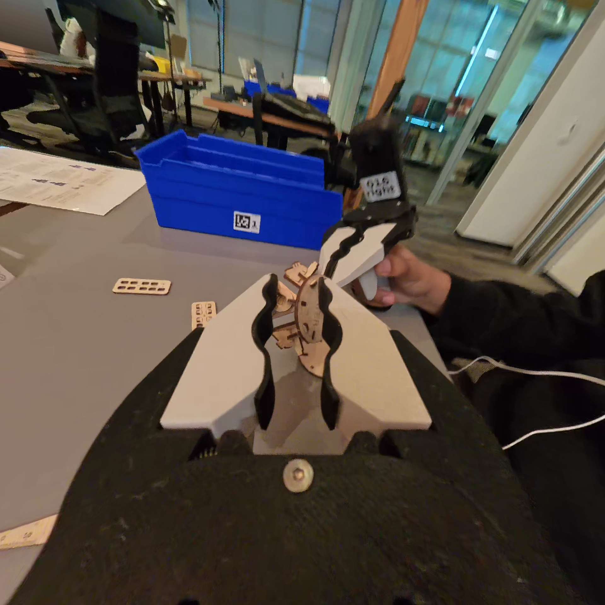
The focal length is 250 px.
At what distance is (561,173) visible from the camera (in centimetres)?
232.2

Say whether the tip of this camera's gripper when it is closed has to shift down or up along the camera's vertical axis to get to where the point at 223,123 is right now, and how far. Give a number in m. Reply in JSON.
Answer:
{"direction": "up", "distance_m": 1.066}

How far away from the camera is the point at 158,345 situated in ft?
0.781

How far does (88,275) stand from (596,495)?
0.498m

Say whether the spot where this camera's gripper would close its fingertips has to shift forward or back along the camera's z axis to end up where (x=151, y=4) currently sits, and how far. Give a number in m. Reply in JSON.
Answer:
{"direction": "forward", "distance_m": 2.325}

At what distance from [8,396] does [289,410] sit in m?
0.203

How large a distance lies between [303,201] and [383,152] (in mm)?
145

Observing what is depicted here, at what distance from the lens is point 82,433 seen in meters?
0.174

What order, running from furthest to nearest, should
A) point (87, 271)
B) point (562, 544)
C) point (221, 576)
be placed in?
point (87, 271) > point (562, 544) > point (221, 576)

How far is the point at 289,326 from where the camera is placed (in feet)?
0.595

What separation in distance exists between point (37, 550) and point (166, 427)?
0.158 m

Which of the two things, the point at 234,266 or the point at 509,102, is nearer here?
the point at 234,266

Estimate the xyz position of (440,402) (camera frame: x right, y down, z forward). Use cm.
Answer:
(3.7, 2.7, 6.8)

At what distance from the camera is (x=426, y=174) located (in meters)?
4.870

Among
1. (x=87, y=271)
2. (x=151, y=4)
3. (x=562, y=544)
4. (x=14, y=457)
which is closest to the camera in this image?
(x=14, y=457)

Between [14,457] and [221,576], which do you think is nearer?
[221,576]

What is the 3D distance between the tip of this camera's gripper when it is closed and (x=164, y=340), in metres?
0.168

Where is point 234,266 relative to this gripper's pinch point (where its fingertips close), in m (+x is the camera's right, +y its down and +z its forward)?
(-0.096, -0.037, 0.206)

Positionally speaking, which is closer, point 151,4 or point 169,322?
point 169,322

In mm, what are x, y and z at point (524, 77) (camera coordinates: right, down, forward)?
(3081, -3120, 3518)

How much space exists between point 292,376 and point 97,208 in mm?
410

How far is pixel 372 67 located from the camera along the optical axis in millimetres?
4577

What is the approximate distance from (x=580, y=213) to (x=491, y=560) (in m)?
3.268

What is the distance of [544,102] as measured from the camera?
210.5 centimetres

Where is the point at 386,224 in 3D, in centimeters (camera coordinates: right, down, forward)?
(8.1, -7.5, 24.5)

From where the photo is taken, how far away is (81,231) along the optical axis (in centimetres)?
34.5

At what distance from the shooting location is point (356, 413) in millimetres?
67
